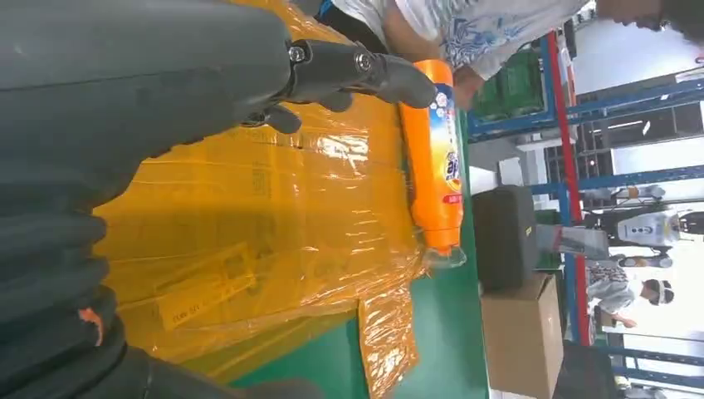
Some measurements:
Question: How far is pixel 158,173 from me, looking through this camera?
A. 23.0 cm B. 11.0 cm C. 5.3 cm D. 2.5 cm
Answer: A

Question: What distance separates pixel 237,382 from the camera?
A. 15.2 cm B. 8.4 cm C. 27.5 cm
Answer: C

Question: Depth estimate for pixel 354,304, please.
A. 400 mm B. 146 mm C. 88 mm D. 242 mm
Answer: A

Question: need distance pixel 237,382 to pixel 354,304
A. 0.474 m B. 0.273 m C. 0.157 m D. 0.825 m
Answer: C

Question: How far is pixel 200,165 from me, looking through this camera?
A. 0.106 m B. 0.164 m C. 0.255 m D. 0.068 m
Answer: C

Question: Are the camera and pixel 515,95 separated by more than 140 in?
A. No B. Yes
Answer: A

